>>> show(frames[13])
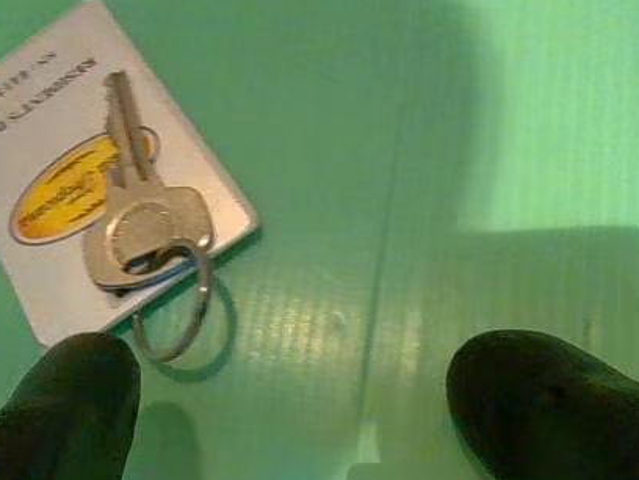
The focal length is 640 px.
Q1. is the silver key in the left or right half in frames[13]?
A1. left

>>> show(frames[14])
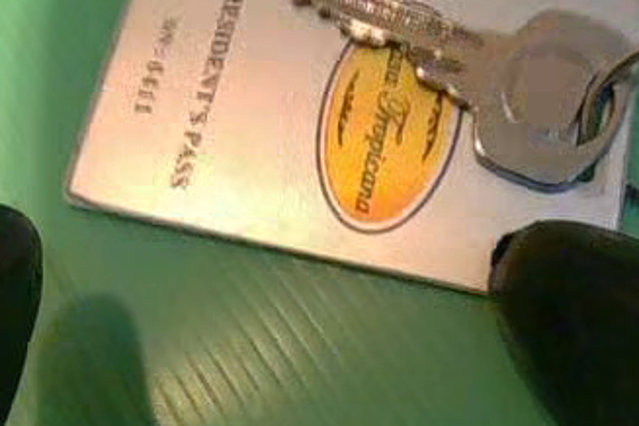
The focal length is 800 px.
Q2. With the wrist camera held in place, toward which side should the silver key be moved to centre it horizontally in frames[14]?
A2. left

